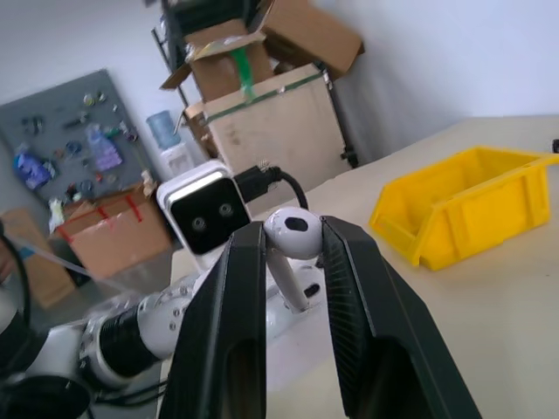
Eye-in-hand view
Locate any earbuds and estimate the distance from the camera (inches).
[293, 236], 4 inches
